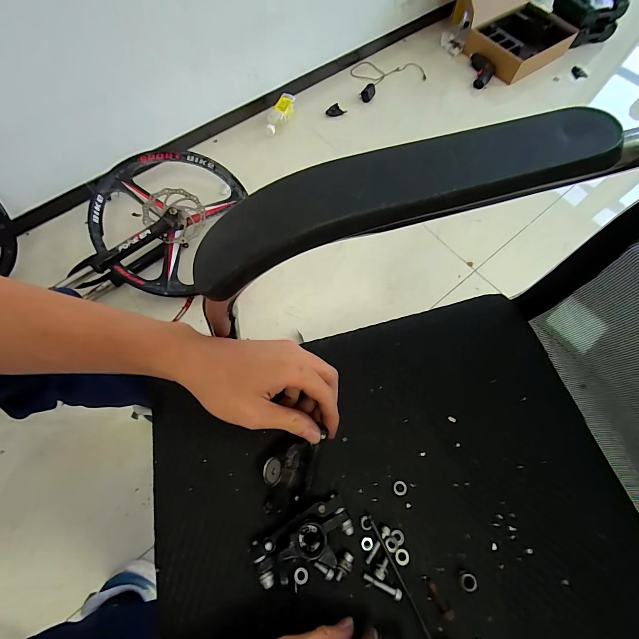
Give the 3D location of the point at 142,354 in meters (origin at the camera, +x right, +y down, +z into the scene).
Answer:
(-0.131, 0.026, 0.237)

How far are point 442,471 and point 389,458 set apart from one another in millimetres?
53

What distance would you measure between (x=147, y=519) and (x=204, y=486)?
1.736 ft

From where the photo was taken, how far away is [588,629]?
0.268 m

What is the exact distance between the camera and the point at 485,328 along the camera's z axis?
1.226 ft

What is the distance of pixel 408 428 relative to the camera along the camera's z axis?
32.4cm

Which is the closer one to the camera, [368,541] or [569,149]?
[569,149]

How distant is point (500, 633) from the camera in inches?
10.49

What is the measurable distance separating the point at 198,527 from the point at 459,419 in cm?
26.7

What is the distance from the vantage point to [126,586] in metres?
0.563

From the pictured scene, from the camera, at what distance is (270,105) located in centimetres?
116.6

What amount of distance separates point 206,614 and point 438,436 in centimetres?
24.8

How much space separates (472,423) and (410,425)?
0.211 feet

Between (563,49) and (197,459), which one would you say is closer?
(197,459)

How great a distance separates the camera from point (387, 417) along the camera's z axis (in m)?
0.328

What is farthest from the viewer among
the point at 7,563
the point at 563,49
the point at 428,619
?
the point at 563,49

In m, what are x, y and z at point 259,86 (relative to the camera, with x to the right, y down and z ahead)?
(-0.207, -0.798, 1.098)

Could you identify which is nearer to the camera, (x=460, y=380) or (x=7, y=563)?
(x=460, y=380)

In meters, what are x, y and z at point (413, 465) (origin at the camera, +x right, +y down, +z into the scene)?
(0.091, 0.141, 0.312)

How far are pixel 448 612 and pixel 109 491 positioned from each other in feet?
2.396

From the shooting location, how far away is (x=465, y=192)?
0.183 metres

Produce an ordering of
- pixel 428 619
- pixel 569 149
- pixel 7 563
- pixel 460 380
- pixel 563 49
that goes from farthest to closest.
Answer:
pixel 563 49 > pixel 7 563 > pixel 460 380 > pixel 428 619 > pixel 569 149

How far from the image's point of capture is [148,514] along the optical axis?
26.66 inches
